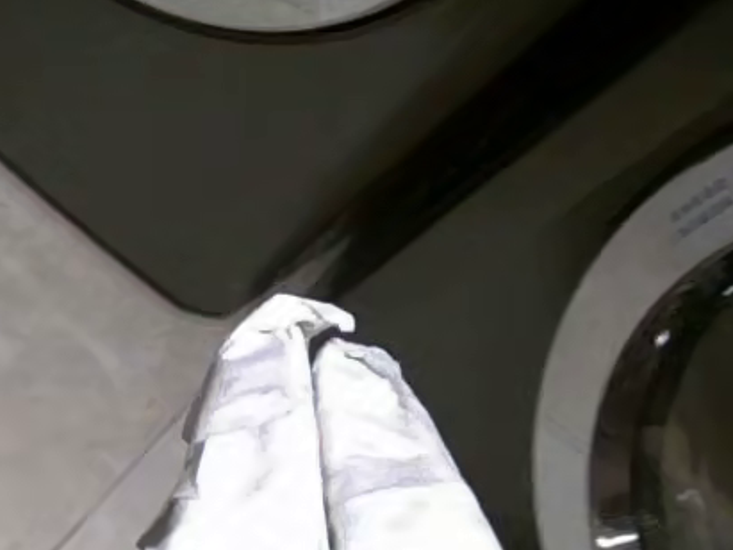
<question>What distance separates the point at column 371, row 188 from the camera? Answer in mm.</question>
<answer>Measured from the camera, the point at column 371, row 188 is 1031 mm away.</answer>
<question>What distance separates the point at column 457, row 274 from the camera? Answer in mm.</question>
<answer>Measured from the camera, the point at column 457, row 274 is 988 mm away.</answer>
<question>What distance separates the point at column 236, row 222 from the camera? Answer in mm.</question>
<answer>Measured from the camera, the point at column 236, row 222 is 1094 mm away.</answer>
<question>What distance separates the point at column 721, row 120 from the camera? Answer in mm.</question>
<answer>Measured from the camera, the point at column 721, row 120 is 787 mm away.</answer>
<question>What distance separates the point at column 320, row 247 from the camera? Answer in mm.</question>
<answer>Measured from the camera, the point at column 320, row 247 is 1117 mm away.</answer>
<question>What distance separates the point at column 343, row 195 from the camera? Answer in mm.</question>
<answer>Measured from the camera, the point at column 343, row 195 is 1033 mm away.</answer>
